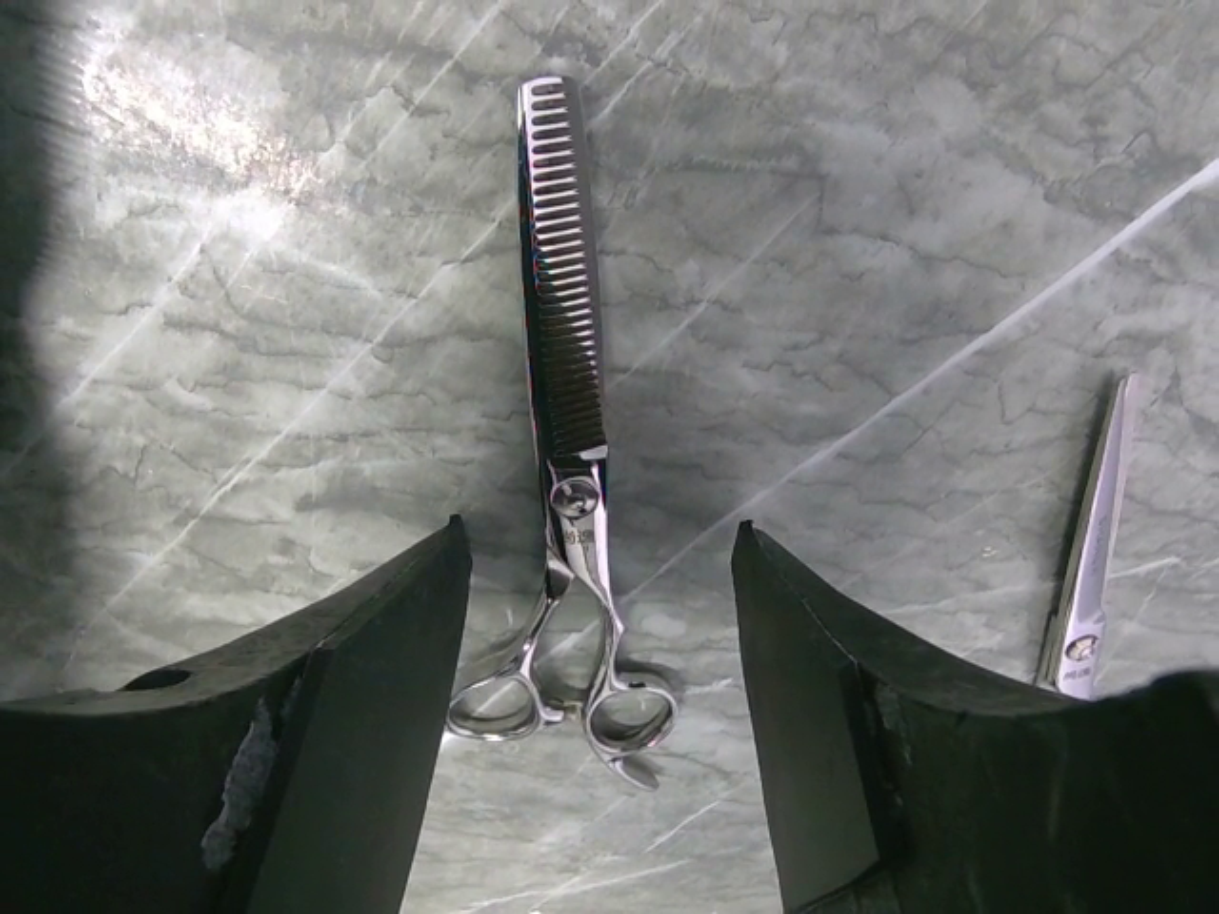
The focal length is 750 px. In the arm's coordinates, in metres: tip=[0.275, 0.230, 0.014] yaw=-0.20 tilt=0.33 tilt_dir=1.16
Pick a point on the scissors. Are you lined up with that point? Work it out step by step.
Scissors: pixel (553, 172)
Spot straight below the gripper: (597, 546)
Error right in the picture ≈ -0.005 m
Error up in the picture ≈ 0.072 m
Picture right, in the arm's axes = (cos(yaw), sin(yaw)) = (cos(-0.20), sin(-0.20)) = (0.980, -0.199)
Picture up, in the arm's axes = (-sin(yaw), cos(yaw)) = (0.199, 0.980)
Move = error right * picture right + error up * picture up = -0.005 * (0.980, -0.199) + 0.072 * (0.199, 0.980) = (0.009, 0.072) m
New position = tip + move = (0.275, 0.230) + (0.009, 0.072) = (0.284, 0.302) m
Length of the move = sqrt(0.009^2 + 0.072^2) = 0.073 m
Lined up (within 0.02 m)? 0.073 >= 0.02, so no
